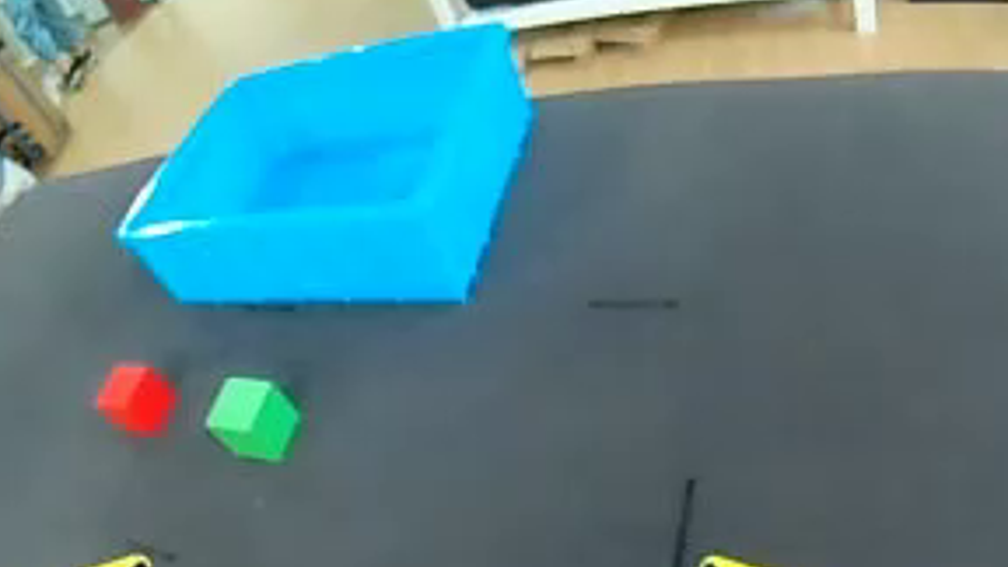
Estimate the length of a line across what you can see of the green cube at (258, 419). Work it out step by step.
Actual span ≈ 4.7 cm
Edges: (212, 404), (299, 433)
Apparent span = √((299 - 212)² + (433 - 404)²) = 92 px
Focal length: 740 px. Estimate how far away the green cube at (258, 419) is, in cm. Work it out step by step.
Distance from the camera = focal length · actual span / apparent span = 740 · 4.7 / 92 = 37.8 cm
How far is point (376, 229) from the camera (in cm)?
35.5
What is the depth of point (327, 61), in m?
0.478
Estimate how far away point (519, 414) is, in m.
0.330
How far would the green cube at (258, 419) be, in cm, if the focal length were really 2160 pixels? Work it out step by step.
Distance from the camera = focal length · actual span / apparent span = 2160 · 4.7 / 92 = 110.3 cm
